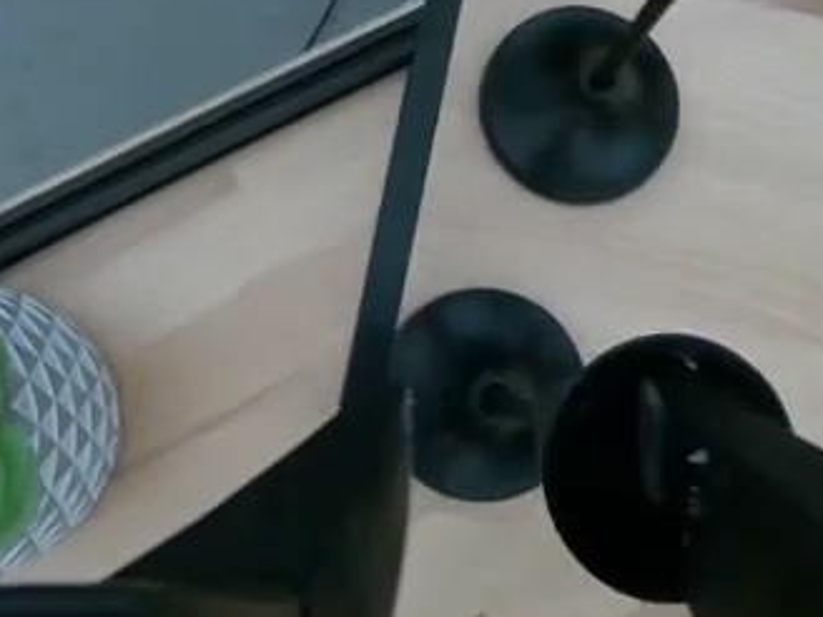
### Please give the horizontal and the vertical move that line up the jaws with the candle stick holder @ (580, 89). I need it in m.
0.03 meters to the right, 0.02 meters up

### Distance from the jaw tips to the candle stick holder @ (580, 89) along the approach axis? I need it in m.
Around 0.17 meters

